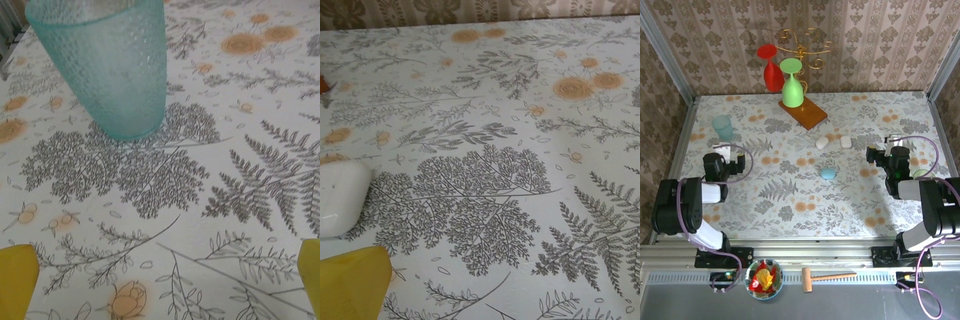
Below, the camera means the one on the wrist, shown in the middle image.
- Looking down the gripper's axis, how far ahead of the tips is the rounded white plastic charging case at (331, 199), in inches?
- Close to 3.2in.
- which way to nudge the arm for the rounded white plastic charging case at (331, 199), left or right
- I'm going with left.
